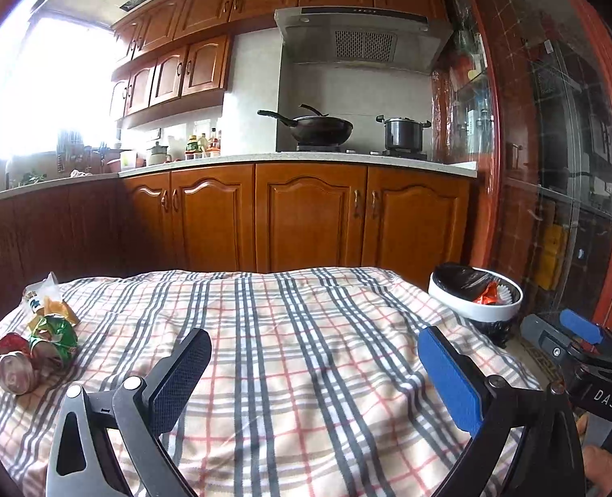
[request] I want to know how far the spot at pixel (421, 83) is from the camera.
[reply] 1228 mm
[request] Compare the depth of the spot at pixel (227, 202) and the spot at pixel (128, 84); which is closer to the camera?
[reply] the spot at pixel (227, 202)
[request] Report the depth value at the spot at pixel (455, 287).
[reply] 480 mm
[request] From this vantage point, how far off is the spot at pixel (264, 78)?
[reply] 1161 mm
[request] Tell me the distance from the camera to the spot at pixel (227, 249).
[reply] 1097 mm
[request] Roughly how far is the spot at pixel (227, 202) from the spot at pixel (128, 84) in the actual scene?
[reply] 1478 mm
